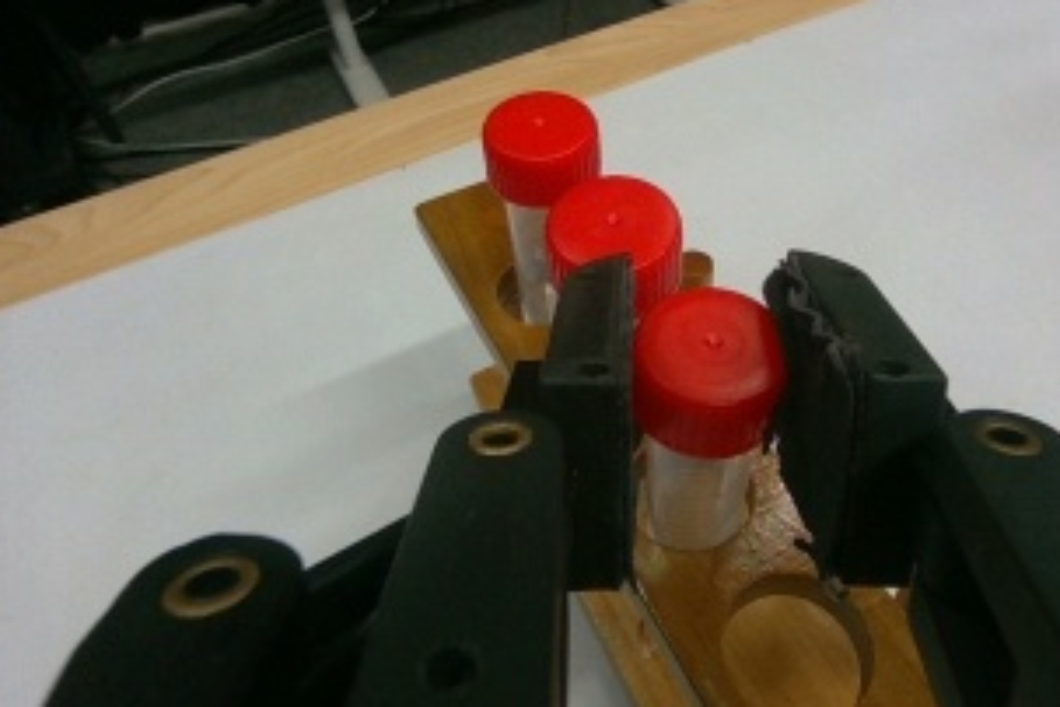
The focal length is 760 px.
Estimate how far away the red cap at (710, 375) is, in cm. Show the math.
True size: about 2.0 cm
Edge pixels: (710, 288), (710, 456)
Size in pixels = 456 - 288 = 168 px
Depth = focal length * true size / size in pixels = 760 * 2.0 / 168 = 9.0 cm
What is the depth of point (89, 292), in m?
0.305
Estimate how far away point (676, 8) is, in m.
0.494
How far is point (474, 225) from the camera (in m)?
0.188
